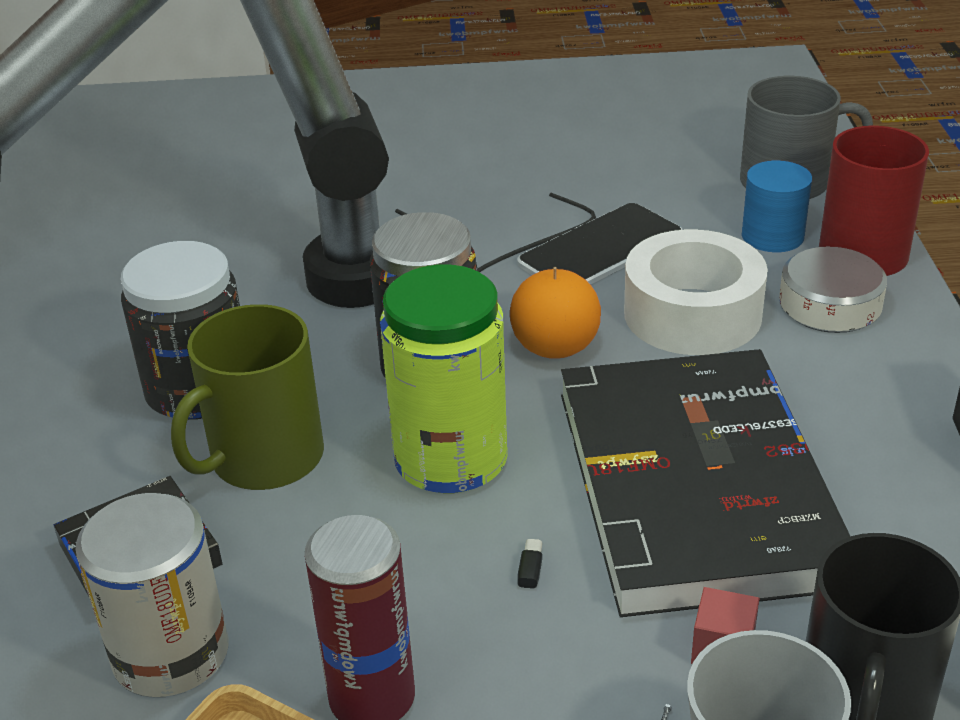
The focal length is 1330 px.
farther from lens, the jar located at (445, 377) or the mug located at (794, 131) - the mug
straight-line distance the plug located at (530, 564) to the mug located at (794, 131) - 21.4 inches
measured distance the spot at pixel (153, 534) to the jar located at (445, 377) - 8.6 inches
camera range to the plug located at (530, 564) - 34.9 inches
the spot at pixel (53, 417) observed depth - 41.2 inches
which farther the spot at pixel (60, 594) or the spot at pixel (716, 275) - the spot at pixel (716, 275)
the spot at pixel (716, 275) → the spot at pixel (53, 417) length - 22.0 inches
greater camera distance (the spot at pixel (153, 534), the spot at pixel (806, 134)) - the spot at pixel (806, 134)
